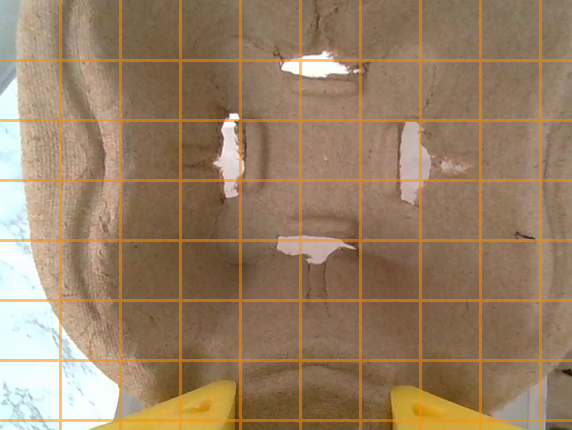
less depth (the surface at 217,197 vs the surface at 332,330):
surface at 332,330
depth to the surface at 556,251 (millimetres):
83
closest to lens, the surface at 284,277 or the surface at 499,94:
surface at 499,94
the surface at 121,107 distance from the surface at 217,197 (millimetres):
39
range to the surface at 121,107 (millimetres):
82
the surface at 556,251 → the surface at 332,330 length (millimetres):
45
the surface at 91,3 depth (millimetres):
78
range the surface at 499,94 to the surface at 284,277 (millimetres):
62
